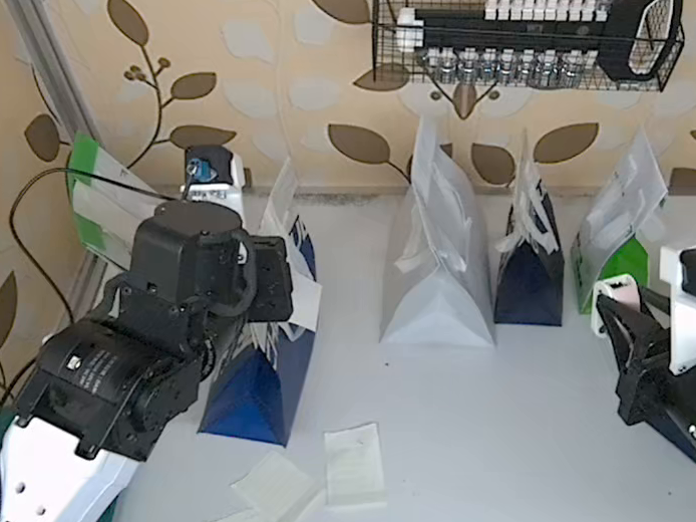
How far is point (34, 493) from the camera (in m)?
0.410
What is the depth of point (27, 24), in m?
0.998
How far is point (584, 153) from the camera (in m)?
1.209
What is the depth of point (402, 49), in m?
0.859
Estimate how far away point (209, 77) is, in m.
1.097
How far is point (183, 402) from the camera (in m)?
0.468
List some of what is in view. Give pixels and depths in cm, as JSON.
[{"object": "black socket set holder", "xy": [630, 30], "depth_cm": 85.1}, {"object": "dark navy small bag", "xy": [539, 216], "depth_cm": 97.9}]
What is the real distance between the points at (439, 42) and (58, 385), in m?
0.597
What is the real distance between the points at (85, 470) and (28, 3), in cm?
81.2
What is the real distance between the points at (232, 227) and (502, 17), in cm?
49.2
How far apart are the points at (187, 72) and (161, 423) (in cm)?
76.6
